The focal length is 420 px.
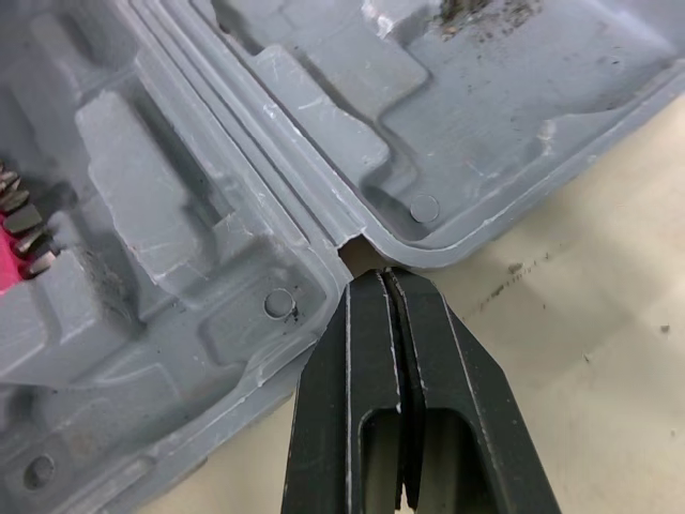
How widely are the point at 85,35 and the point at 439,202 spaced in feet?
0.448

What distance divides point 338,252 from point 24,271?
8.5 centimetres

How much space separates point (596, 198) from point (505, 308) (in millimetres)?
42

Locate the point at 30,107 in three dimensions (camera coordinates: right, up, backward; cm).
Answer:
(-10.5, 5.1, -14.1)

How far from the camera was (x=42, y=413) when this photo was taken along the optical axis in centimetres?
10.8

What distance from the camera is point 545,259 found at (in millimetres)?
115

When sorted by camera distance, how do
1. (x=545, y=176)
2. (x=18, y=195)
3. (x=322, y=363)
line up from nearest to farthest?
(x=322, y=363), (x=545, y=176), (x=18, y=195)

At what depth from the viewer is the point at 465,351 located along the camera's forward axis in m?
0.066

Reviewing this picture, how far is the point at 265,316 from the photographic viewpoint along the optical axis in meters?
0.111

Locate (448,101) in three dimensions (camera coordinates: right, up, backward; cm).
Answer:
(3.1, 4.6, -12.3)

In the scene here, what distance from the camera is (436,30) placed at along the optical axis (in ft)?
0.426

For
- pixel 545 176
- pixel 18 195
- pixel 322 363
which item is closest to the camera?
pixel 322 363

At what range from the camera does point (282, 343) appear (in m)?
0.093

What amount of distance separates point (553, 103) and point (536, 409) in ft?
0.277

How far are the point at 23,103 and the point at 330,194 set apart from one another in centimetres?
11.8

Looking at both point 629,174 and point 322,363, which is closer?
point 322,363

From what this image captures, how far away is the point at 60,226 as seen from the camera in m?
0.121

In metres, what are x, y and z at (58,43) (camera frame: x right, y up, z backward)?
(-0.099, 0.075, -0.146)

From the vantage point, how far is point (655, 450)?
9.9 cm

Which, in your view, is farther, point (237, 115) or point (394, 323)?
point (237, 115)

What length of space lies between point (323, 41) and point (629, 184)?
10.1 cm

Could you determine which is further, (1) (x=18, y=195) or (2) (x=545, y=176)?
(1) (x=18, y=195)

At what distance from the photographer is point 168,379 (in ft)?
0.358
